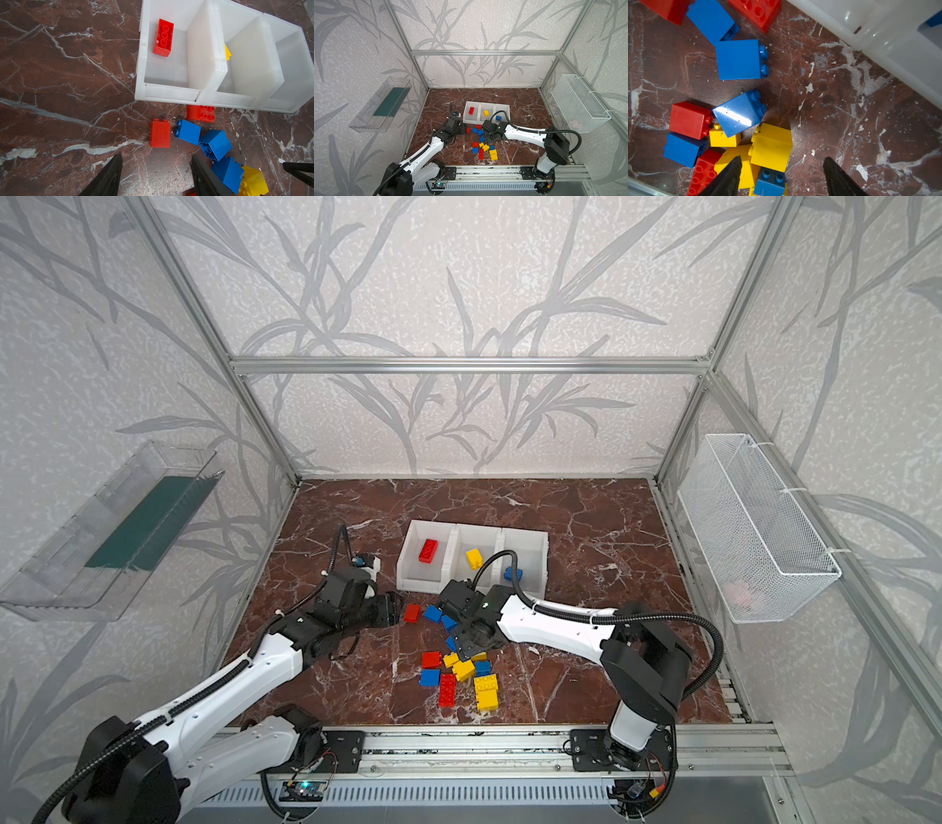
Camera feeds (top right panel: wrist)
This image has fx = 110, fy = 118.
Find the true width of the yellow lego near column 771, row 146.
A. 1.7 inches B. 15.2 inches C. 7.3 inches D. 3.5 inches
A.
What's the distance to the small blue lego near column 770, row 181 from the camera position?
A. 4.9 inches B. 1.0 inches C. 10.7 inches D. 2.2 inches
A.
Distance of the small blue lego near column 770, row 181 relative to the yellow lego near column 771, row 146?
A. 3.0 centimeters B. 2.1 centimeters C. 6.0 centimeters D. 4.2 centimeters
D.
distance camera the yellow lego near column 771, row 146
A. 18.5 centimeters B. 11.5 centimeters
B.
